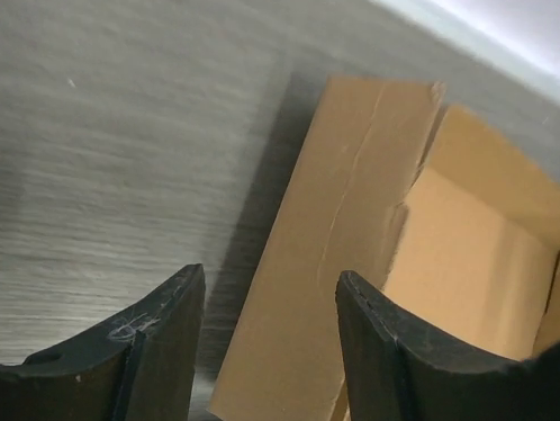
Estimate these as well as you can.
Q1. Measure how far the point at (88, 230) and the point at (507, 69) are from each other. I need it in inches. Round it.
A1. About 13 inches

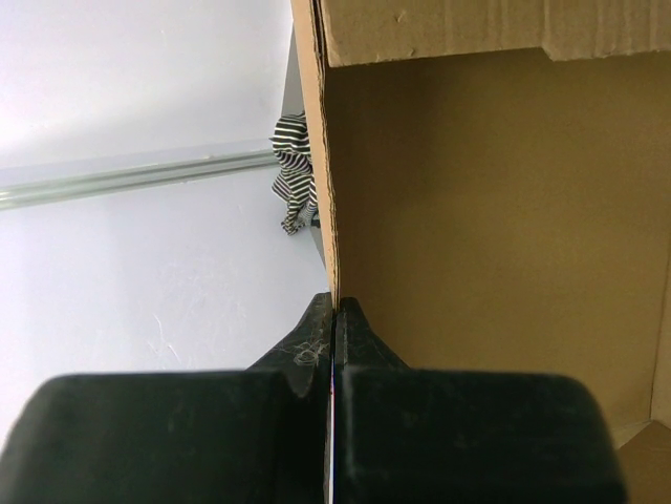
Q2. Measure how far the point at (566, 354) and the point at (430, 195) are from each other. I need it in inches. Round it.
A2. About 5 inches

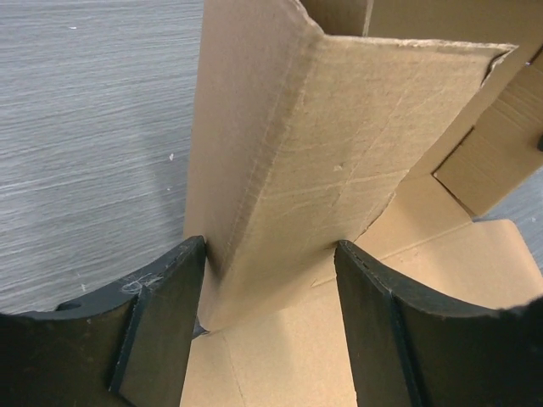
Q3. Measure how far the point at (422, 209) and the point at (69, 151) are from each other. I need it in inches. Round it.
A3. About 12 inches

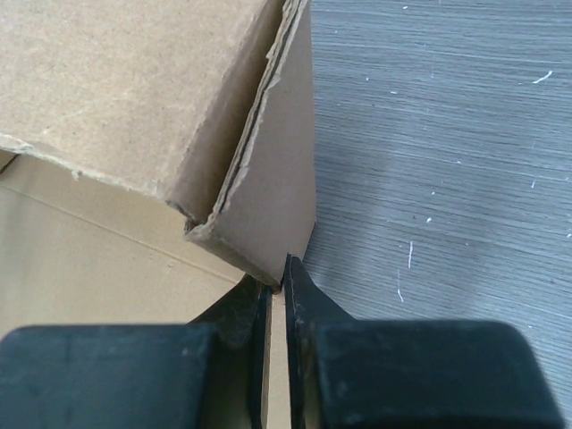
Q4. Measure how far the point at (410, 243) and the point at (357, 39) are from each other. I need it in inches. Round it.
A4. About 6 inches

